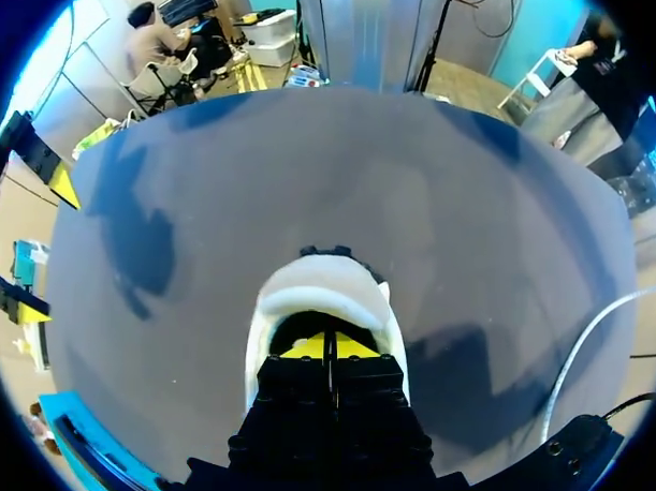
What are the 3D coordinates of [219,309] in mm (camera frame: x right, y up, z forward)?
(-105, -62, 196)

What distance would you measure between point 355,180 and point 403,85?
55.5 cm

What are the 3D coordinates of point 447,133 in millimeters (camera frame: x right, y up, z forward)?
(146, 138, 227)

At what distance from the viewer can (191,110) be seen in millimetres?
277

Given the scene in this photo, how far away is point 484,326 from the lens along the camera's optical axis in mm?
171

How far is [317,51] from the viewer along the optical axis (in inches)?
19.18

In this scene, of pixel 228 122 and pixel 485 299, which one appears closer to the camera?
pixel 485 299

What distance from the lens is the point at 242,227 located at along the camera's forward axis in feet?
0.704

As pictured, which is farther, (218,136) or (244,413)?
(218,136)

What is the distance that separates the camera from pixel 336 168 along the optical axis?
0.730 feet

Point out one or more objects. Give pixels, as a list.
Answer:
- curved white heel collar [323, 279]

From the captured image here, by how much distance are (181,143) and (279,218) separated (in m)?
0.214

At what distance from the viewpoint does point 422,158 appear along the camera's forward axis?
219 mm

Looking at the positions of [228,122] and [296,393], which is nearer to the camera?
[296,393]

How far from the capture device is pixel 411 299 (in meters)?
0.185

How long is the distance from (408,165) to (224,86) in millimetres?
1954

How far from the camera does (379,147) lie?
0.226 m

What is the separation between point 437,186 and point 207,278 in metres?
0.253
